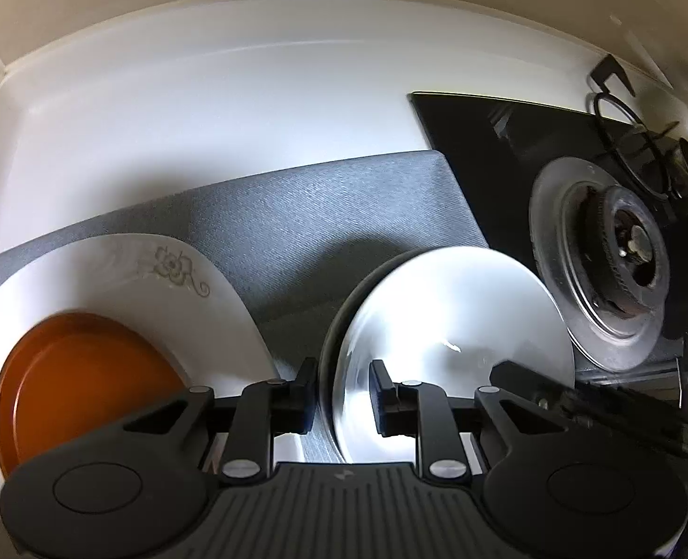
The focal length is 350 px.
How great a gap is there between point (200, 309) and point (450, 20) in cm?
34.2

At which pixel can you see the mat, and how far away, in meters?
(312, 214), 0.218 meters

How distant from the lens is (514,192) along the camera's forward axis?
25.6cm

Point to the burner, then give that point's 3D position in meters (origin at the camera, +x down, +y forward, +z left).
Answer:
(604,252), at (-0.022, 0.216, -0.199)

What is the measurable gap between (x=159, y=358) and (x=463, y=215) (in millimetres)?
213

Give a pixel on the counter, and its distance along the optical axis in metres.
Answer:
[208, 92], 0.236 metres

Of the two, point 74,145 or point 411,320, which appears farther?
point 74,145

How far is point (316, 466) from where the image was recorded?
61mm

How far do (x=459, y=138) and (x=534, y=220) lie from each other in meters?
0.09

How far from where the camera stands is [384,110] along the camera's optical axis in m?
0.26

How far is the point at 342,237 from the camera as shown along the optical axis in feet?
0.71

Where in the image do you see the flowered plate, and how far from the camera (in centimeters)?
[161, 271], 15.6 centimeters

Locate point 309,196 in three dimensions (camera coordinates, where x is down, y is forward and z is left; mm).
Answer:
(-53, 221, 22)

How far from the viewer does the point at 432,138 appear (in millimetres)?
255

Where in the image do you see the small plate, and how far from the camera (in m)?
[81,374], 0.151 m

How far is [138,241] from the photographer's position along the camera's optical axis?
0.15 m

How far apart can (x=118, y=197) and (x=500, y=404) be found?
0.813 ft

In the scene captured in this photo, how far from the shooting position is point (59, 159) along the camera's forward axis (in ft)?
0.66

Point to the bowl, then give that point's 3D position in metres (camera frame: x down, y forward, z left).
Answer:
(453,318), at (0.020, 0.174, -0.056)

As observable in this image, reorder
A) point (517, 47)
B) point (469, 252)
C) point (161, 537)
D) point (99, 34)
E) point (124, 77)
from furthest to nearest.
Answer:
point (517, 47) > point (124, 77) > point (99, 34) > point (469, 252) > point (161, 537)

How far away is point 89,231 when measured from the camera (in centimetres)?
18.2

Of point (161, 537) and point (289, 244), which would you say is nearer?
point (161, 537)

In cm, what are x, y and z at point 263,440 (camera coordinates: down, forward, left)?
(3.5, 7.0, 1.8)
